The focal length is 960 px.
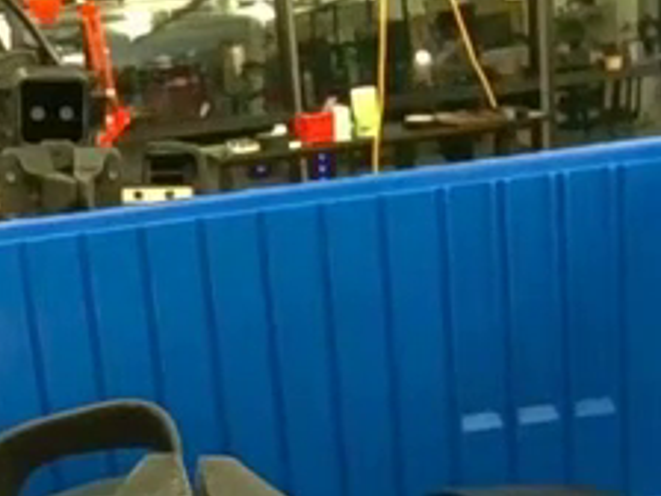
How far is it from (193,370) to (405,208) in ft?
0.463

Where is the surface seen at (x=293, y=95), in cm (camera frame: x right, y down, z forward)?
(-21.4, -76.9, 506.3)

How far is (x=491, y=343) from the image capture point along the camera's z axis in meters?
0.550

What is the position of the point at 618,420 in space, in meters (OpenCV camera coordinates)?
(0.153, 0.096, 0.569)

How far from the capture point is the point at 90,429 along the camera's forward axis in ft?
1.288

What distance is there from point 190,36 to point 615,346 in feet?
15.473

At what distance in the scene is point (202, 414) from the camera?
0.519 m

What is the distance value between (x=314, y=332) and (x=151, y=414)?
14.7cm

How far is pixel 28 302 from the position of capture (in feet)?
1.617

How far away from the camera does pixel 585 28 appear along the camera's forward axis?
17.221 ft

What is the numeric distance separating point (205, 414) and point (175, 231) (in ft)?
0.331

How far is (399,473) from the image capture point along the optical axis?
0.547 meters

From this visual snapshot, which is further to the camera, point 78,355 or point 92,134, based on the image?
point 92,134

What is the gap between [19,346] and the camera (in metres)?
0.493

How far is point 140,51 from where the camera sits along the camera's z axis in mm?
5015

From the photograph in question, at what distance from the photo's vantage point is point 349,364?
1.754 ft

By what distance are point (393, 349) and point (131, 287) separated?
14.6 centimetres

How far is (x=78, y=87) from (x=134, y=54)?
453.8 centimetres

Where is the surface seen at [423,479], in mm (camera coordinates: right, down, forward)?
(49, 129, 550)
